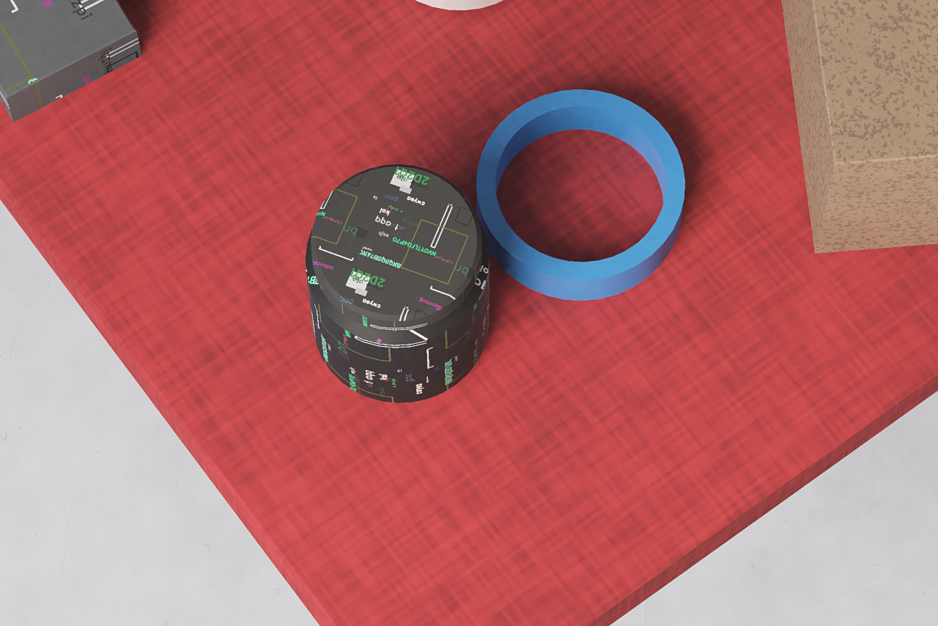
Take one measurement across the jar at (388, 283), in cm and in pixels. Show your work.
Actual size ≈ 7.7 cm
Edge pixels: (308, 283), (489, 283)
Size in the image = 489 - 308 = 181 px
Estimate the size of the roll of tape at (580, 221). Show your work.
Actual size ≈ 9.6 cm
Edge pixels: (580, 89), (580, 300)
Size in the image = 300 - 89 = 211 px
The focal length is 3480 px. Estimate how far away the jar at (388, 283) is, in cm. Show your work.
Distance from the camera = focal length · actual size / size in the image = 3480 · 7.7 / 181 = 148.0 cm
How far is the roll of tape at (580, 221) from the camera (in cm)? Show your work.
Distance from the camera = focal length · actual size / size in the image = 3480 · 9.6 / 211 = 158.3 cm
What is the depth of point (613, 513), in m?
1.511
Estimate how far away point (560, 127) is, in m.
1.578
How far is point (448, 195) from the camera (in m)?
1.464
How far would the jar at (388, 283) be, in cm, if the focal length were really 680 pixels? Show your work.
Distance from the camera = focal length · actual size / size in the image = 680 · 7.7 / 181 = 28.9 cm
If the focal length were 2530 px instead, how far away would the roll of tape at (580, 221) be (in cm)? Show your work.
Distance from the camera = focal length · actual size / size in the image = 2530 · 9.6 / 211 = 115.1 cm
